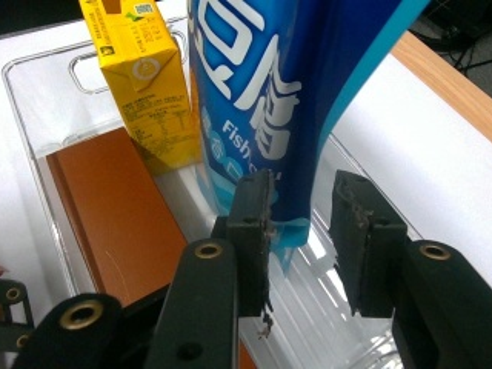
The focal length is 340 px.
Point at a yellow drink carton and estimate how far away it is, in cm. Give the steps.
Pixel: (139, 54)
Edges: (111, 90), (181, 66)
Span in pixels = sqrt((181 - 111)**2 + (90 - 66)**2) = 74 px
Real span ~ 4.0 cm
Depth = focal length * real span / span in pixels = 340 * 4.0 / 74 = 18.4 cm
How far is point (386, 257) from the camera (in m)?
0.074
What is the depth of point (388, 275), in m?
0.076
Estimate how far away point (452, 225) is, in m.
0.261
